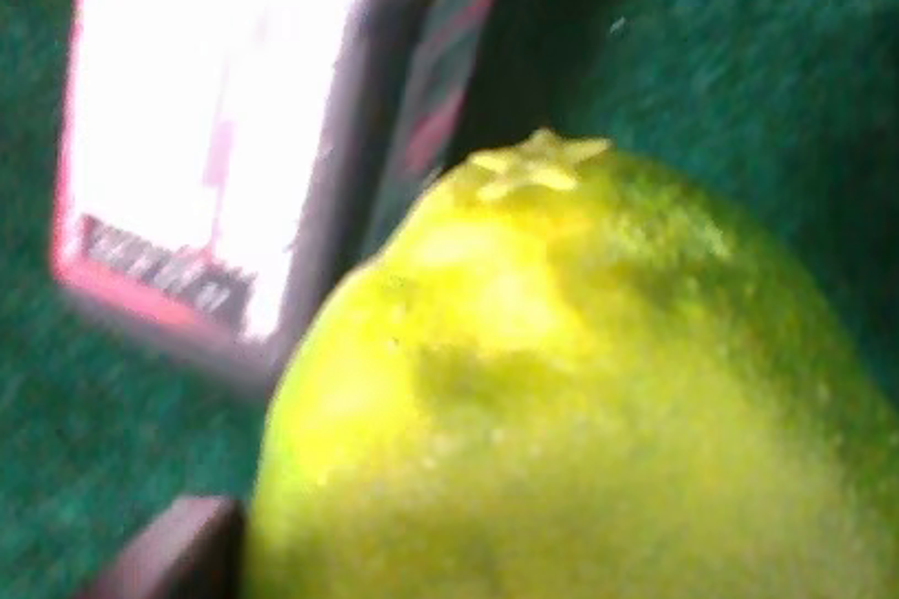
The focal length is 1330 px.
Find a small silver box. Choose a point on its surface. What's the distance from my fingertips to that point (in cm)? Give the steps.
Where the fingertips would meet: at (594, 587), depth ~ 12.4 cm
Small silver box: at (250, 56), depth ~ 15.6 cm
Forward = object depth - fingertip depth = 15.6 - 12.4 = 3.2 cm
Right of the fingertips ~ -3.9 cm
Down from the fingertips ~ -5.4 cm
Total distance = sqrt(forward**2 + right**2 + down**2) = sqrt(3.2**2 + (-3.9)**2 + (-5.4)**2) = 7.4 cm
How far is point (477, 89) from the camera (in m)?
0.199
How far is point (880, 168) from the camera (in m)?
0.190
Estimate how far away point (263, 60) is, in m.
0.156
